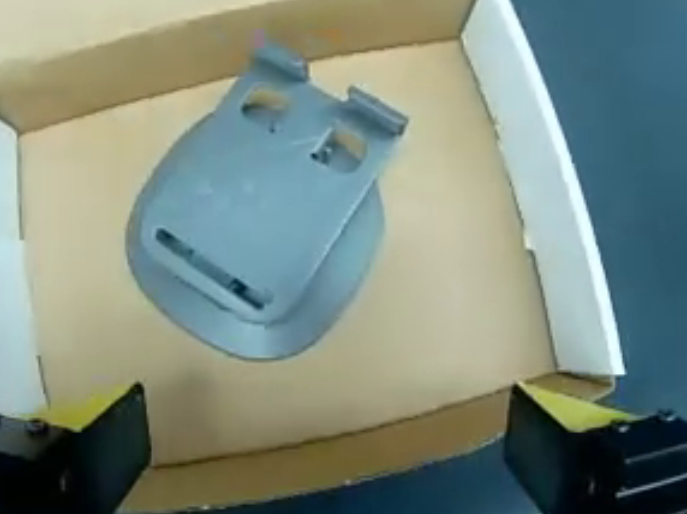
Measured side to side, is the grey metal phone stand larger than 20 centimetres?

nope

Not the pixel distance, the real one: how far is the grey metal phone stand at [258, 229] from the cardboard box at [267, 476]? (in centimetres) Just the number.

8.2

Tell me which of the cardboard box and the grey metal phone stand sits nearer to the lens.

cardboard box

